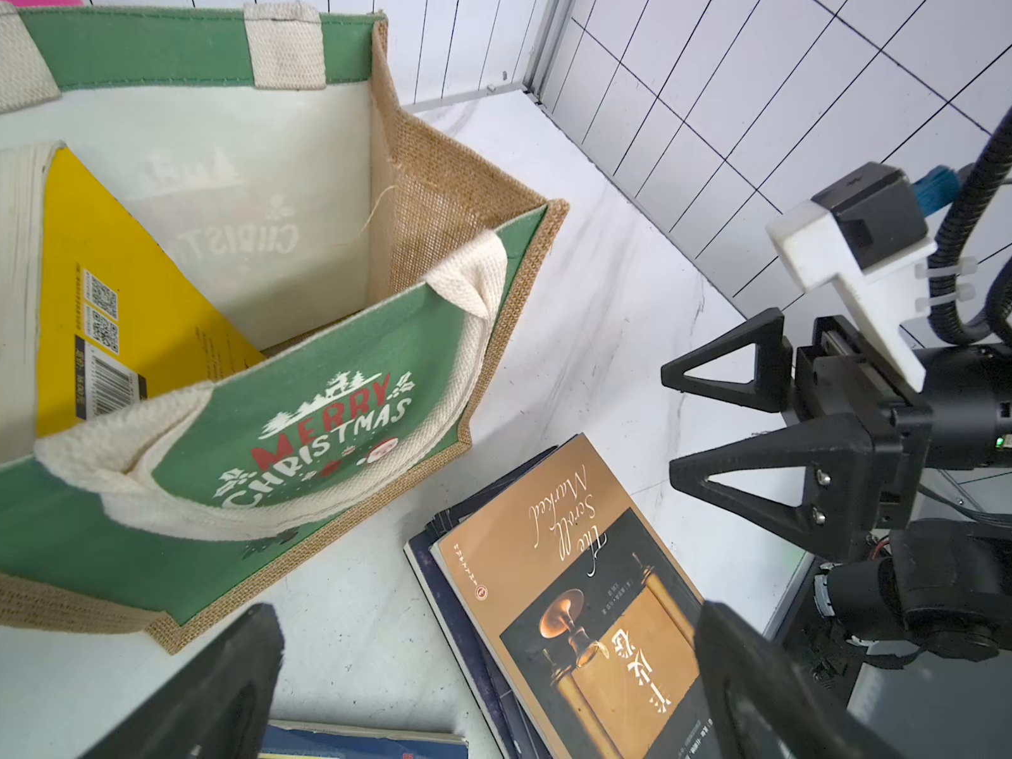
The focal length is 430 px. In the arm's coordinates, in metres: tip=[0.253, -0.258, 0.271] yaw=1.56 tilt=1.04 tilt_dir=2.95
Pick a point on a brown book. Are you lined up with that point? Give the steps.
Brown book: at (579, 596)
Where the gripper would land if lowered straight down: (377, 647)
Error right in the picture ≈ 0.121 m
Error up in the picture ≈ 0.026 m
Picture right, in the arm's axes = (cos(yaw), sin(yaw)) = (cos(1.56), sin(1.56)) = (0.011, 1.000)
Picture up, in the arm's axes = (-sin(yaw), cos(yaw)) = (-1.000, 0.011)
Move = error right × picture right + error up × picture up = 0.121 × (0.011, 1.000) + 0.026 × (-1.000, 0.011) = (-0.025, 0.121) m
Goal = tip + move = (0.253, -0.258) + (-0.025, 0.121) = (0.228, -0.137) m
Distance to move = √((-0.025)² + 0.121²) = 0.124 m
Lined up (within 0.02 m)? 0.124 ≥ 0.02, so no
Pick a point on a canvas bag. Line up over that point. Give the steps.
Canvas bag: at (165, 507)
Where the gripper would land if lowered straight down: (377, 647)
Error right in the picture ≈ -0.084 m
Error up in the picture ≈ 0.029 m
Picture right, in the arm's axes = (cos(yaw), sin(yaw)) = (cos(1.56), sin(1.56)) = (0.011, 1.000)
Picture up, in the arm's axes = (-sin(yaw), cos(yaw)) = (-1.000, 0.011)
Move = error right × picture right + error up × picture up = -0.084 × (0.011, 1.000) + 0.029 × (-1.000, 0.011) = (-0.030, -0.084) m
Goal = tip + move = (0.253, -0.258) + (-0.030, -0.084) = (0.223, -0.342) m
Distance to move = √((-0.030)² + (-0.084)²) = 0.089 m
Lined up already (within 0.02 m)? 0.089 ≥ 0.02, so no
